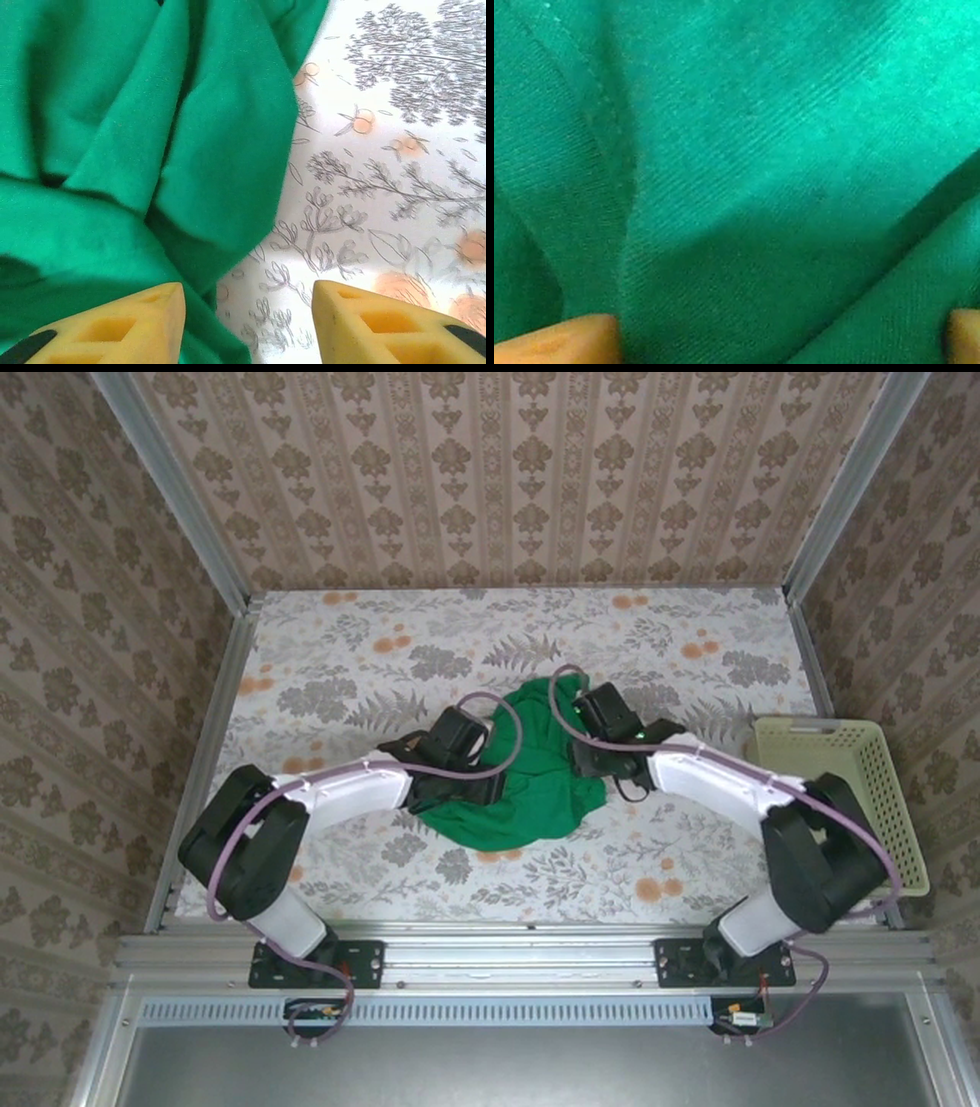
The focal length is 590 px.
remaining end effector advance to the t-shirt at (782,64)	0.8 centimeters
fingers-to-t-shirt at (782,64) vertical offset, gripper frame	Up by 4.4 centimeters
